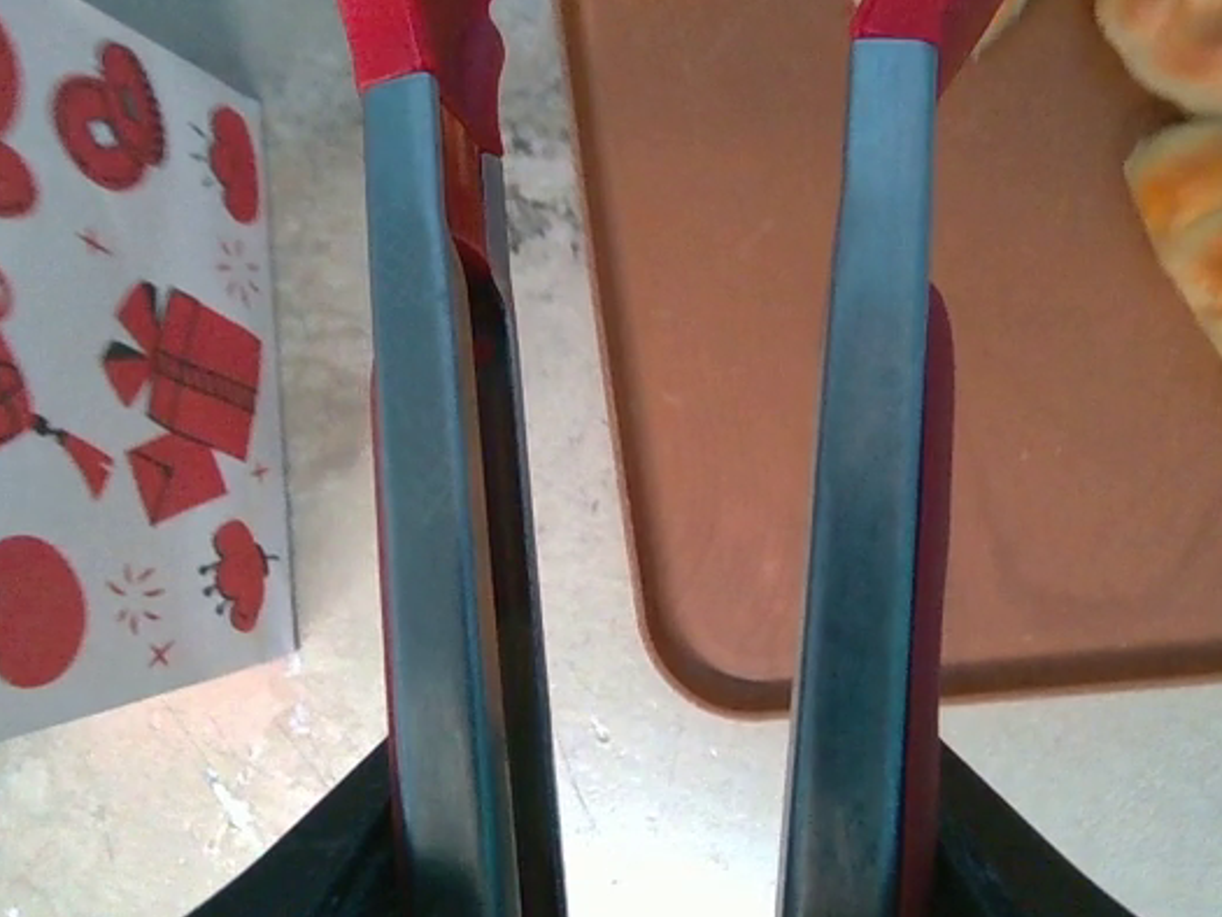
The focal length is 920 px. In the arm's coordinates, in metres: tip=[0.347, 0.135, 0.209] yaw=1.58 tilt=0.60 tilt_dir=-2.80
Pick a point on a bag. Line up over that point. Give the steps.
Bag: pixel (64, 338)
Where the gripper would land: (798, 581)
Error right in the image ~ -0.188 m
Error up in the image ~ 0.071 m
Image right, in the arm's axes = (cos(yaw), sin(yaw)) = (cos(1.58), sin(1.58)) = (-0.009, 1.000)
Image up, in the arm's axes = (-sin(yaw), cos(yaw)) = (-1.000, -0.009)
Move = error right * image right + error up * image up = -0.188 * (-0.009, 1.000) + 0.071 * (-1.000, -0.009) = (-0.069, -0.189) m
New position = tip + move = (0.347, 0.135) + (-0.069, -0.189) = (0.278, -0.054) m
Length of the move = sqrt((-0.069)**2 + (-0.189)**2) = 0.201 m
Lined up before moving (within 0.02 m)? 0.201 >= 0.02, so no
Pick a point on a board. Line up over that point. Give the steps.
Board: pixel (1018, 459)
Where the gripper would land: (798, 581)
Error right in the image ~ 0.066 m
Error up in the image ~ 0.037 m
Image right, in the arm's axes = (cos(yaw), sin(yaw)) = (cos(1.58), sin(1.58)) = (-0.009, 1.000)
Image up, in the arm's axes = (-sin(yaw), cos(yaw)) = (-1.000, -0.009)
Move = error right * image right + error up * image up = 0.066 * (-0.009, 1.000) + 0.037 * (-1.000, -0.009) = (-0.038, 0.066) m
New position = tip + move = (0.347, 0.135) + (-0.038, 0.066) = (0.309, 0.201) m
Length of the move = sqrt((-0.038)**2 + 0.066**2) = 0.076 m
Lined up before moving (within 0.02 m)? 0.076 >= 0.02, so no
